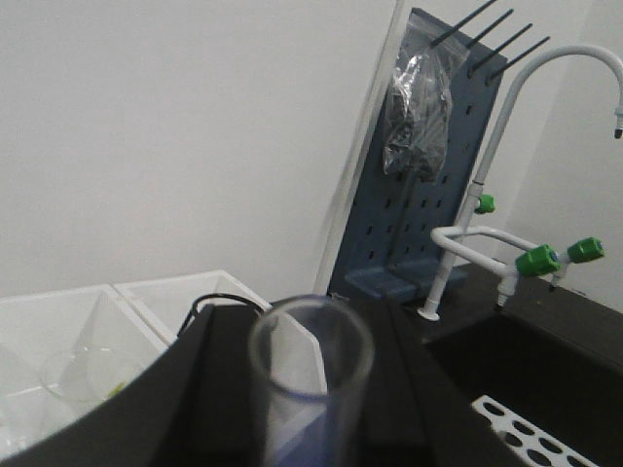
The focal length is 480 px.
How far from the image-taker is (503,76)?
3.695ft

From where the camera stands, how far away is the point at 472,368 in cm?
106.8

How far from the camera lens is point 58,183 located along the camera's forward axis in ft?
1.731

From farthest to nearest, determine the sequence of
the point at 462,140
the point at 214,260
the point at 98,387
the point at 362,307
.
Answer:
the point at 462,140 → the point at 214,260 → the point at 98,387 → the point at 362,307

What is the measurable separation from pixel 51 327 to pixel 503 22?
1.049m

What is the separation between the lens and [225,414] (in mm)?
75

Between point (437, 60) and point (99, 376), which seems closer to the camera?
point (99, 376)

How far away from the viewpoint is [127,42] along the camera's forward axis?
0.522 metres

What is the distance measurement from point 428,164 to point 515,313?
464mm

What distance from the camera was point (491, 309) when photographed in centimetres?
109.6

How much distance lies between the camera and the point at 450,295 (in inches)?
43.90

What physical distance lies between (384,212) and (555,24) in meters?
0.746

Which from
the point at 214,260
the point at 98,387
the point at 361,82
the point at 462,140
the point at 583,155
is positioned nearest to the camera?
the point at 98,387

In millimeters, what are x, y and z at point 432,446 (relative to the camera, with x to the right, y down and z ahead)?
(18, 31, 67)

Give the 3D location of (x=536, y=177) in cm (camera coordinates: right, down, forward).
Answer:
(70.6, -11.6, 144.5)

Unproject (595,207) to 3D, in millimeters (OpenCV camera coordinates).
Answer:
(814, -25, 1341)

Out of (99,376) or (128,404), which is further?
(99,376)

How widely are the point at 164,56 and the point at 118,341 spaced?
317 millimetres

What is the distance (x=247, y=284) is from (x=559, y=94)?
1.123 metres

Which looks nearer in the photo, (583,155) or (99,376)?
(99,376)

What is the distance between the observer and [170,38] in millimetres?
554

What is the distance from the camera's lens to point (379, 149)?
86.4 cm

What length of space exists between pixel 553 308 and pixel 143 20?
1133 mm
